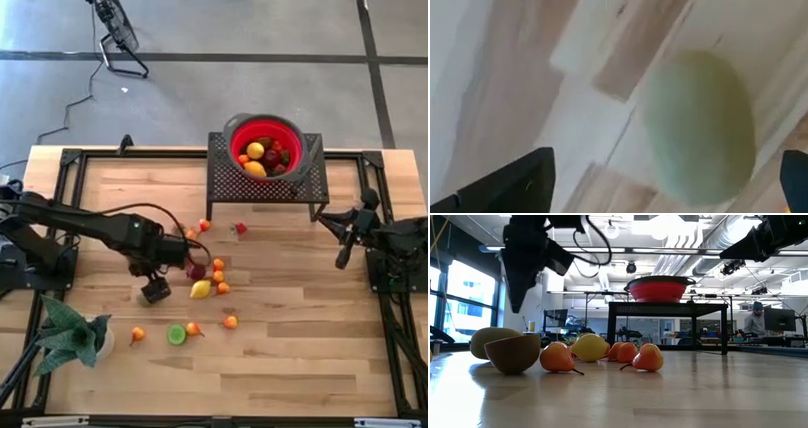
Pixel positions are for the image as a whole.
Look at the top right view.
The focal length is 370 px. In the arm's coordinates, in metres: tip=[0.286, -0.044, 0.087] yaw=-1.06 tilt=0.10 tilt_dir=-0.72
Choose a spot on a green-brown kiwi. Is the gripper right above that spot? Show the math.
Green-brown kiwi: pixel (700, 128)
Going straight down, the gripper lands at: (640, 94)
Offset right in the image ≈ 0.020 m
Offset up in the image ≈ -0.002 m
Image right, in the arm's axes = (cos(yaw), sin(yaw)) = (cos(-1.06), sin(-1.06)) = (0.489, -0.872)
Image up, in the arm's axes = (-sin(yaw), cos(yaw)) = (0.872, 0.489)
Move = offset right × image right + offset up × image up = 0.020 × (0.489, -0.872) + (-0.002) × (0.872, 0.489) = (0.008, -0.018) m
Goal = tip + move = (0.286, -0.044) + (0.008, -0.018) = (0.294, -0.062) m
Length of the move = √(0.008² + (-0.018)²) = 0.01970 m
Lined up (within 0.02 m)? 0.01970 < 0.02, so yes
